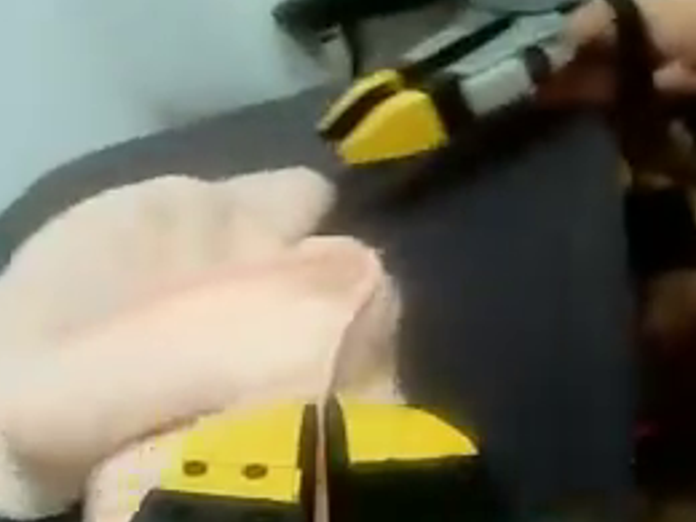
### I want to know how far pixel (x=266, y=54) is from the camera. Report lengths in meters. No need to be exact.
1.05 meters

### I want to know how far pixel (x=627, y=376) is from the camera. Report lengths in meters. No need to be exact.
0.17 meters

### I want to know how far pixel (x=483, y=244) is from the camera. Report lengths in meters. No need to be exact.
0.26 meters

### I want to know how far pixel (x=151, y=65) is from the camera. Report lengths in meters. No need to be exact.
0.82 meters

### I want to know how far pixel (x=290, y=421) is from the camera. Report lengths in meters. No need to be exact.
0.11 meters

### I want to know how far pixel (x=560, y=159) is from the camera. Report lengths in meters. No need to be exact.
0.29 meters

